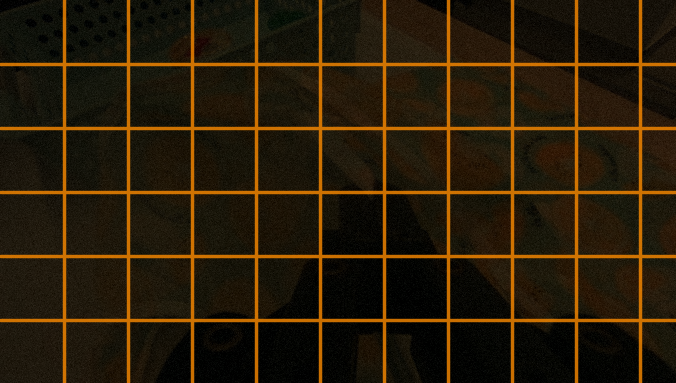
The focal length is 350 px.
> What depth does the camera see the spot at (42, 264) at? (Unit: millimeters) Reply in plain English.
Roughly 255 millimetres.
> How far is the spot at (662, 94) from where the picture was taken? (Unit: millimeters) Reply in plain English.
About 1233 millimetres from the camera.
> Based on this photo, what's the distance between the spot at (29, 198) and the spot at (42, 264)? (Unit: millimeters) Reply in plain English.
Best guess: 76 millimetres.
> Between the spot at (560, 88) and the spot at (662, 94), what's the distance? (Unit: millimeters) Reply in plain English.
Around 1297 millimetres.
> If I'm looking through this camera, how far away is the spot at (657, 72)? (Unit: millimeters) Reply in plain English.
I'd say 1309 millimetres.
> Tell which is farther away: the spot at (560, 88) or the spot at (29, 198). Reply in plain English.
My answer is the spot at (560, 88).
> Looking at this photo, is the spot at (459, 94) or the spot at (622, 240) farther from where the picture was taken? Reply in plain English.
Probably the spot at (459, 94).
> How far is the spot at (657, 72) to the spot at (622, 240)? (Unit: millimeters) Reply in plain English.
approx 1565 millimetres
